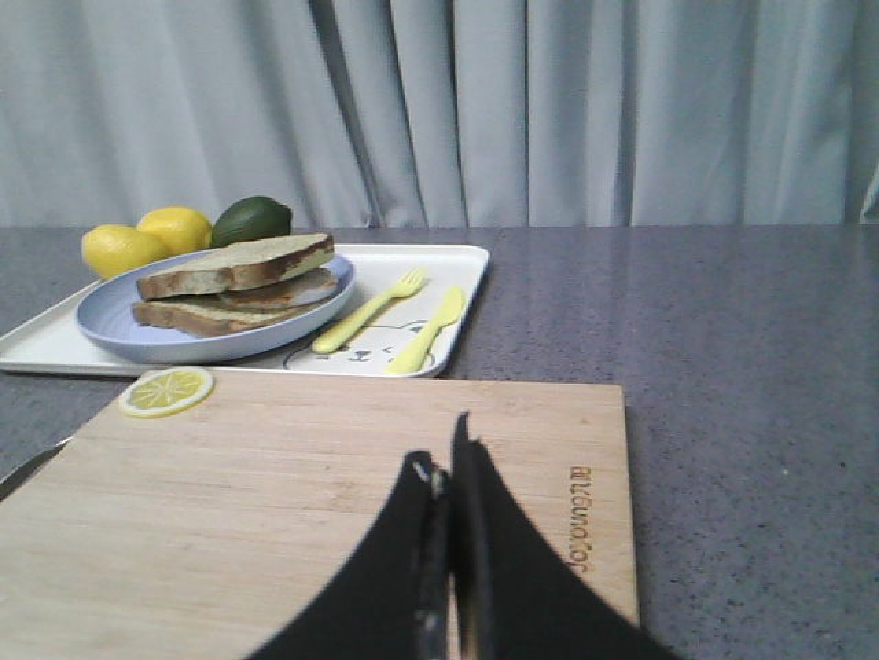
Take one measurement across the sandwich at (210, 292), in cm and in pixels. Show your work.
Actual size ≈ 16.1 cm
Endpoints: (131, 308), (327, 269)
Size in the image = √((327 - 131)² + (308 - 269)²) = 200 px
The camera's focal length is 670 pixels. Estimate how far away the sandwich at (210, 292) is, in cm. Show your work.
Depth = focal length · actual size / size in the image = 670 · 16.1 / 200 = 53.9 cm
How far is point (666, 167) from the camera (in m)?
0.708
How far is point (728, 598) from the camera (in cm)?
28.9
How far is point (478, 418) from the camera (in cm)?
39.6
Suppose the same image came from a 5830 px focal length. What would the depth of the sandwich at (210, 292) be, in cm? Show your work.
Depth = focal length · actual size / size in the image = 5830 · 16.1 / 200 = 469.3 cm
